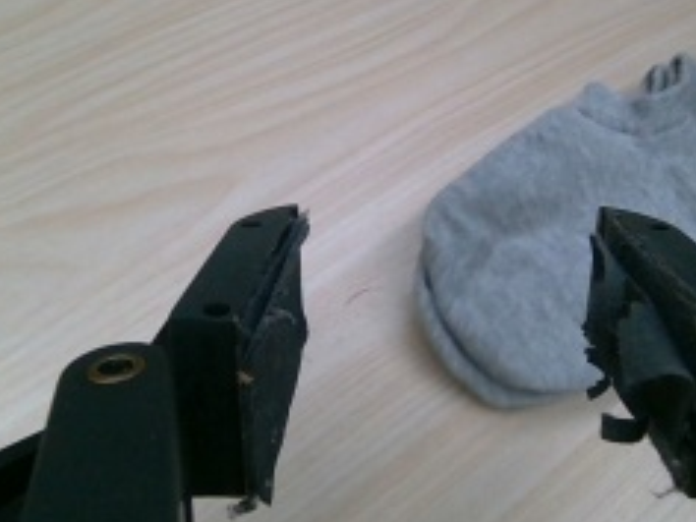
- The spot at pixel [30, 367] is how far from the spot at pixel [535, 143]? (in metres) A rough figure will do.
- about 0.16m
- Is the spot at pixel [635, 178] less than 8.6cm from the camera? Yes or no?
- no
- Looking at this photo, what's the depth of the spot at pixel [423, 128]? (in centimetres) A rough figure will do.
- about 23cm
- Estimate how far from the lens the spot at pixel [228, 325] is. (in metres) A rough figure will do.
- about 0.07m
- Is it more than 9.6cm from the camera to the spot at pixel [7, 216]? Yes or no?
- yes
